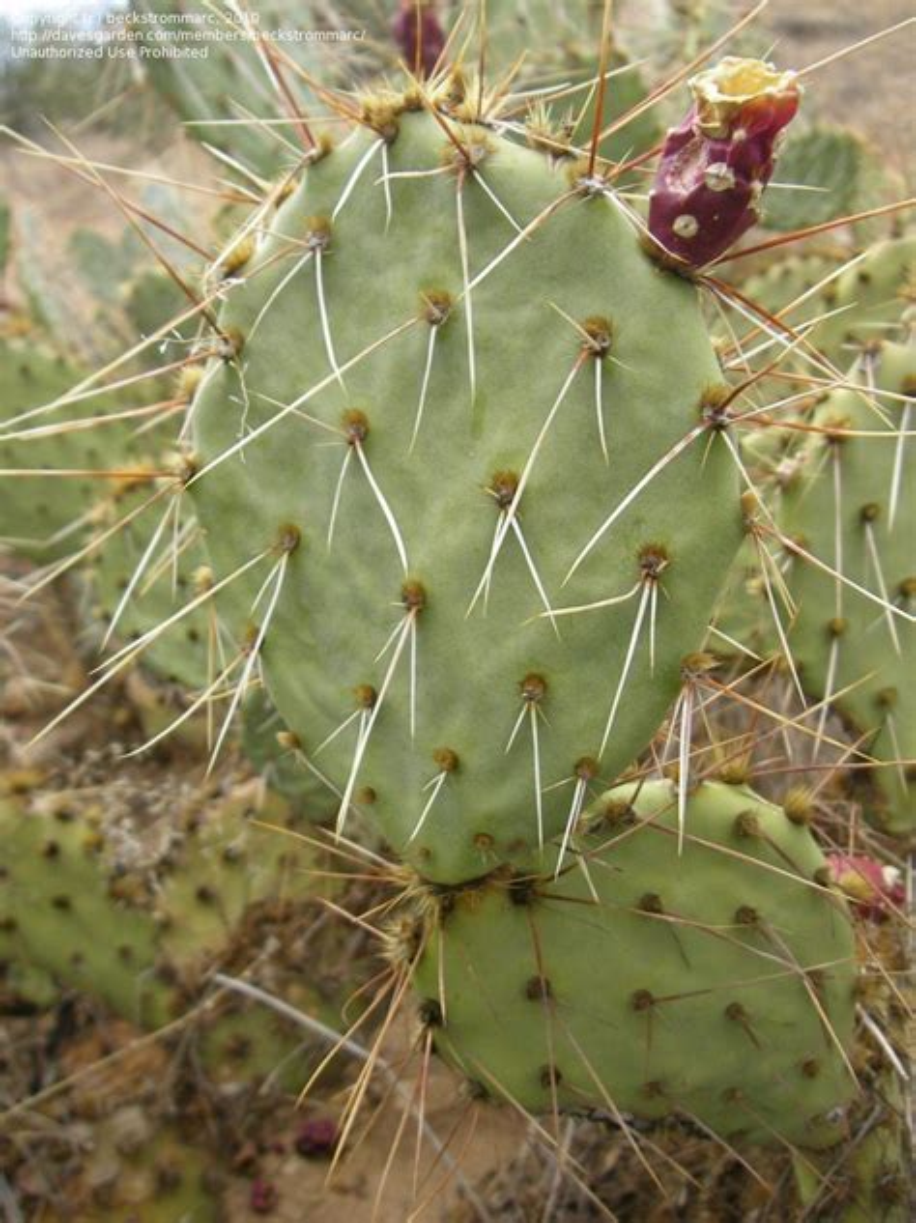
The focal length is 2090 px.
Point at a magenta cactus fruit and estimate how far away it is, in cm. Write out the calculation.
Position in the image: (721, 159)
Edges: (677, 257), (764, 62)
Span in pixels = √((764 − 677)² + (257 − 62)²) = 214 px
Real span ≈ 4.3 cm
Depth = focal length × real span ÷ span in pixels = 2090 × 4.3 ÷ 214 = 42.0 cm
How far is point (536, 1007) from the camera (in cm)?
49.6
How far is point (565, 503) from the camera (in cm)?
43.1
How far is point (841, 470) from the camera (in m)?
0.557
